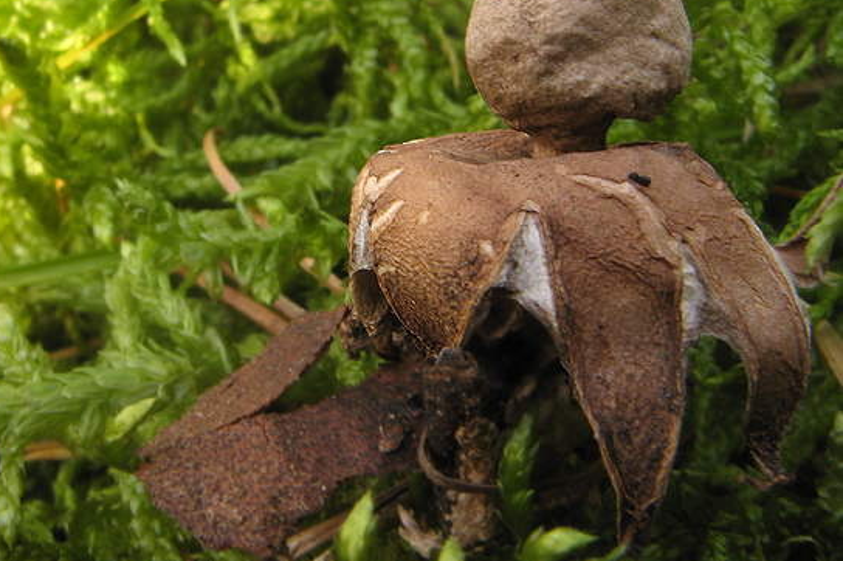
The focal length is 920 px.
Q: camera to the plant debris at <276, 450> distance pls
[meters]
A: 0.069 m.
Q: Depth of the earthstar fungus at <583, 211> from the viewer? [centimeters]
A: 5.7 cm.
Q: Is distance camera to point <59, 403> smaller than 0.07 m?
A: No.
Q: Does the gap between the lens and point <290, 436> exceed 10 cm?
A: No.
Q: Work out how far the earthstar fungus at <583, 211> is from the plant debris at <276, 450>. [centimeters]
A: 2.9 cm.
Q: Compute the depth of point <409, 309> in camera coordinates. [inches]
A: 2.3 in.
